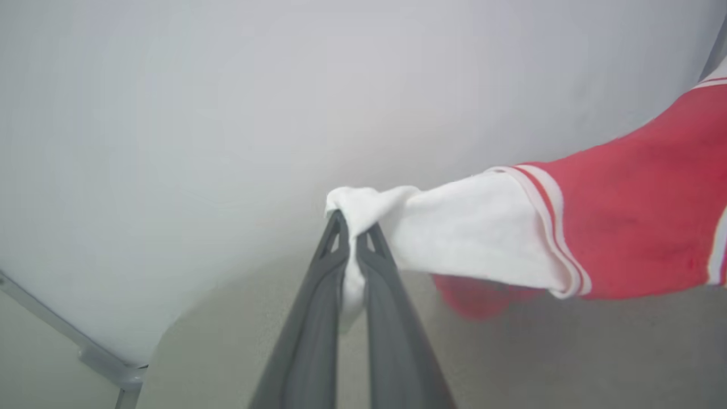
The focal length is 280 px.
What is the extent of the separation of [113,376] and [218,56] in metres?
0.902

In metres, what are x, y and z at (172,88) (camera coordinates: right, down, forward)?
(-0.344, -0.190, 0.493)

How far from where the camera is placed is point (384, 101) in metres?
0.595

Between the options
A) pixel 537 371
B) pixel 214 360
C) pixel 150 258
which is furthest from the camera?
pixel 150 258

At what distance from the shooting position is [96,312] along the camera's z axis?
67.0 cm

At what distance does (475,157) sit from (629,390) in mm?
537

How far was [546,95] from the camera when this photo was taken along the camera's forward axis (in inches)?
27.00

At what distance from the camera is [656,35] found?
67.9cm

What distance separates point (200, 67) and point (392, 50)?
1.175 feet

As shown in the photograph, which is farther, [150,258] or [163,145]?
[150,258]

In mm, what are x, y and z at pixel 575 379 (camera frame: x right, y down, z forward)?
(245, 215, 307)

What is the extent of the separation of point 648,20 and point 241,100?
0.996m

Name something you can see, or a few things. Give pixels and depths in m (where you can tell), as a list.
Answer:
- metal frame leg (101,363): 0.704 m
- garment (625,216)

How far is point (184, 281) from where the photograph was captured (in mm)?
688

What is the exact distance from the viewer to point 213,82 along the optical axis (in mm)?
504

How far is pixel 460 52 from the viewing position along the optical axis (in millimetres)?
585

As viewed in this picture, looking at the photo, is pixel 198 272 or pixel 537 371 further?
pixel 198 272

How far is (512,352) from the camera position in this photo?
34.6 cm
